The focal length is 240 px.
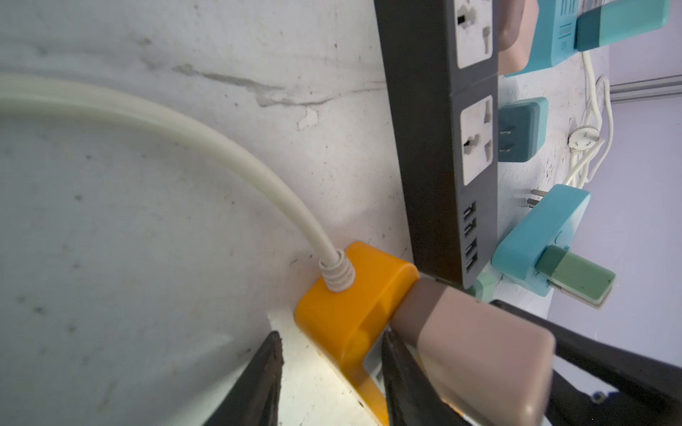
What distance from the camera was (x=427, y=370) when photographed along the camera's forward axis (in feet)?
0.273

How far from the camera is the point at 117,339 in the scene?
0.068m

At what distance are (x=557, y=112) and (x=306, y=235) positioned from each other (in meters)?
0.404

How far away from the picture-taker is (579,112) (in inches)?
15.97

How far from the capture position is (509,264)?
0.769ft

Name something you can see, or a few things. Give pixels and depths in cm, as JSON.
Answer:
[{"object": "orange strip", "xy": [343, 306], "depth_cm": 9.3}, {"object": "pink USB plug", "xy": [476, 350], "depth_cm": 7.5}]

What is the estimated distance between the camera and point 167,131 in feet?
0.218

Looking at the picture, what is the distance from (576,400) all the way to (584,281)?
5.41 inches

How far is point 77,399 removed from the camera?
65mm

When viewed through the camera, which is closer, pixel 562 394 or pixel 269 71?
pixel 269 71

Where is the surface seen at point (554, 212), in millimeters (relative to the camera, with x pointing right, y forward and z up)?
(229, 250, -3)

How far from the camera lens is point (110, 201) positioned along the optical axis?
0.063 meters

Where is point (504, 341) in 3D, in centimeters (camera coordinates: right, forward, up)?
(5.3, 7.4, -3.8)

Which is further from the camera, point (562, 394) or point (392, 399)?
point (562, 394)

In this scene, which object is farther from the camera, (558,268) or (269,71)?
(558,268)

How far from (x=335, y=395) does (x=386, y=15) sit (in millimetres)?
176

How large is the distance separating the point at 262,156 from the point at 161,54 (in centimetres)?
3.7

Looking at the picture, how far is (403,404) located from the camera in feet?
0.237
